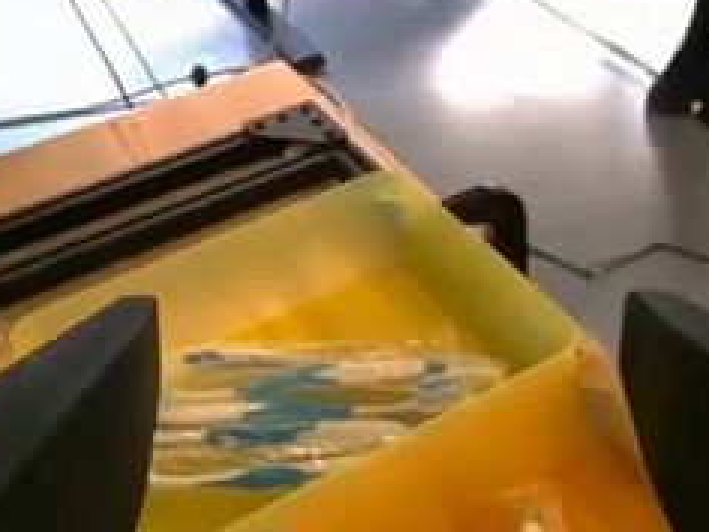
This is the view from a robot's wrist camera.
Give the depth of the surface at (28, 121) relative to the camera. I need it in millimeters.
approximately 2428 millimeters
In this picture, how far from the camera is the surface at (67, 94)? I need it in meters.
approximately 2.519 meters
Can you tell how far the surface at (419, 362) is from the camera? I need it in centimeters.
approximately 55.0 centimeters
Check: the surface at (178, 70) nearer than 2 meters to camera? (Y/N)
N
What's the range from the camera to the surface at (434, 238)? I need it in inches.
approximately 23.7 inches
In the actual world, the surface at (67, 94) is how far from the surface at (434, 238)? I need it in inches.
approximately 83.7 inches
